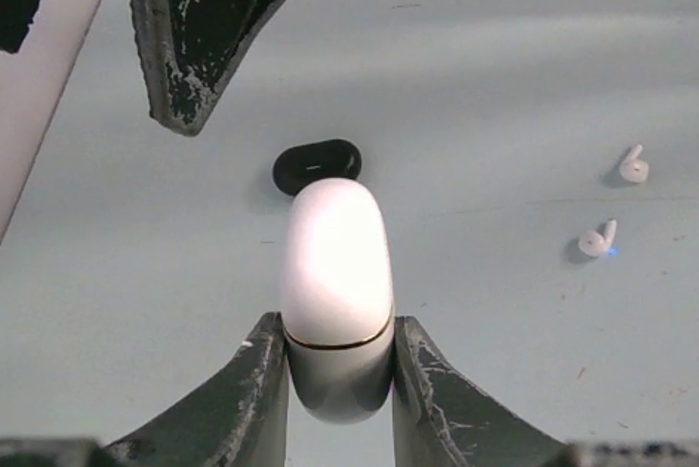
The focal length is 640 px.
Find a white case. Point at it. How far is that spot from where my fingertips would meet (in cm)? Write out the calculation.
Where the fingertips would meet: pixel (347, 333), depth ≈ 14.9 cm
White case: pixel (336, 273), depth ≈ 12.6 cm
Ahead = object depth - fingertip depth = 12.6 - 14.9 = -2.3 cm
Right of the fingertips ≈ -0.2 cm
Down from the fingertips ≈ -1.5 cm
Total distance = √(ahead² + right² + down²) = √((-2.3)² + (-0.2)² + (-1.5)²) = 2.8 cm
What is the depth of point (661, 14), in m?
0.49
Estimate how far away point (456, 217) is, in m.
0.45
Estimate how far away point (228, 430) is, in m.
0.08
